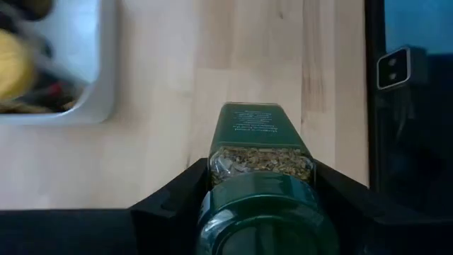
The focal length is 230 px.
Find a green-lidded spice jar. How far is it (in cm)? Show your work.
Position in the image: (257, 145)
Edge pixels: (212, 144), (303, 142)
Span in the image = sqrt((303 - 212)^2 + (144 - 142)^2) = 91 px
Real span: about 3.8 cm
Distance from the camera = focal length * real span / span in the image = 230 * 3.8 / 91 = 9.6 cm
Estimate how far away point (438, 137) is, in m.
0.304
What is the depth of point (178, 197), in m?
0.067
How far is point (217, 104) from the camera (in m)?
0.286
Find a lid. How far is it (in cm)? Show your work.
Position in the image: (16, 62)
Edge pixels: (17, 39), (17, 96)
Span in the image = 96 - 39 = 57 px
Real span: about 3.9 cm
Distance from the camera = focal length * real span / span in the image = 230 * 3.9 / 57 = 15.7 cm
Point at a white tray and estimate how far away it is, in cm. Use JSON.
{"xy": [79, 28], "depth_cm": 27.3}
